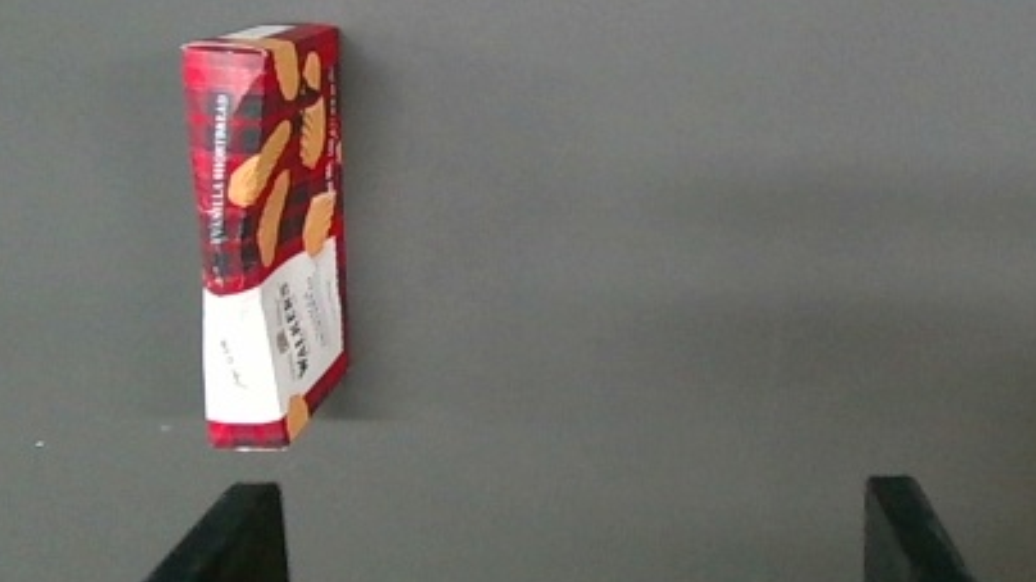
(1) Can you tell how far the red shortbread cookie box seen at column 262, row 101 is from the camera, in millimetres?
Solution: 453 millimeters
